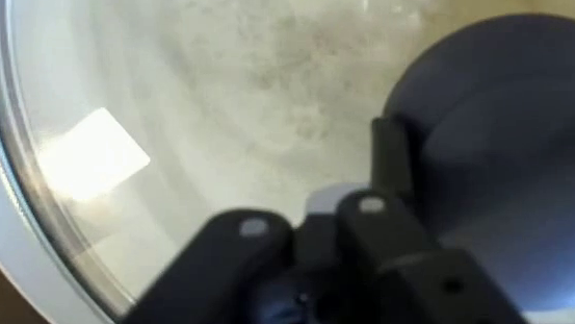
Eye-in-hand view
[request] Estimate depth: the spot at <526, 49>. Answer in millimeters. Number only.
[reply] 157
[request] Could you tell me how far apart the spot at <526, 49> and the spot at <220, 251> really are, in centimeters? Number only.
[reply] 8.3
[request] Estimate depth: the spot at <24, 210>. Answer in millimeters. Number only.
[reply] 221
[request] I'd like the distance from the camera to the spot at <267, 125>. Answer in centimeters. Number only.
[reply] 28.6
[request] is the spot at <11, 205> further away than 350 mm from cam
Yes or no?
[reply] no
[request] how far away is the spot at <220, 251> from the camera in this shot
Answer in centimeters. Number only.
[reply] 11.4
